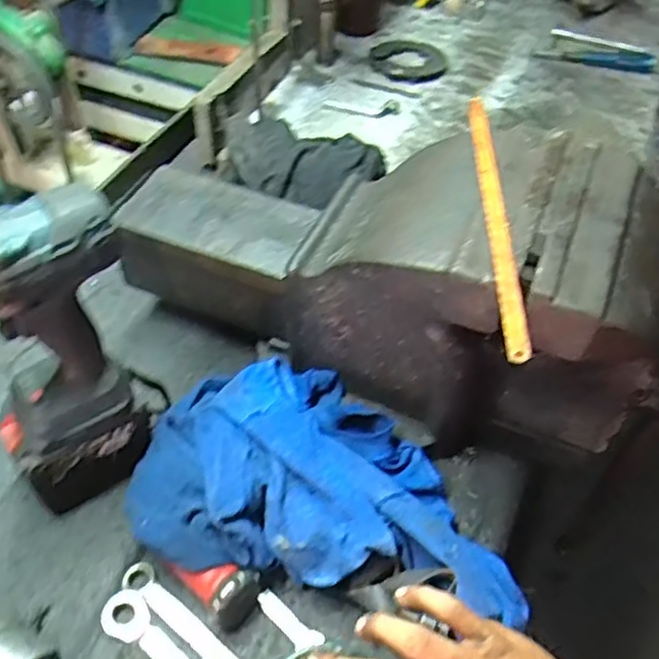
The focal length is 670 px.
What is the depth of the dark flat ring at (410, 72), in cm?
108.2
